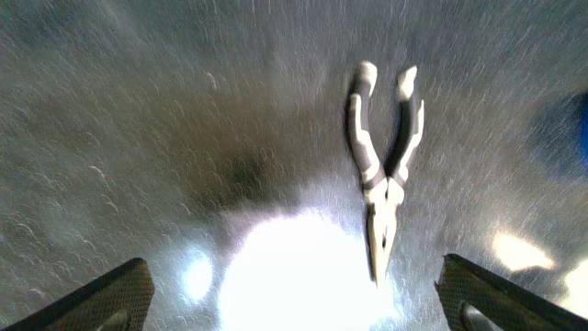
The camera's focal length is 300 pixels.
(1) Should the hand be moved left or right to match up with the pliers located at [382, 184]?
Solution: Pretty sure it's right.
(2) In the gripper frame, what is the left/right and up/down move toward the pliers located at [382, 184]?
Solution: You'd move 69 millimeters to the right and 49 millimeters down.
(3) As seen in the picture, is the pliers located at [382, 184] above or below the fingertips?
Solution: In the picture, the pliers located at [382, 184] is above the fingertips.
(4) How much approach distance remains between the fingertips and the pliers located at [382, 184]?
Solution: Still 149 millimeters.
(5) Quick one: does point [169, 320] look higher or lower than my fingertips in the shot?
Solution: In the shot, point [169, 320] appears lower than the fingertips.
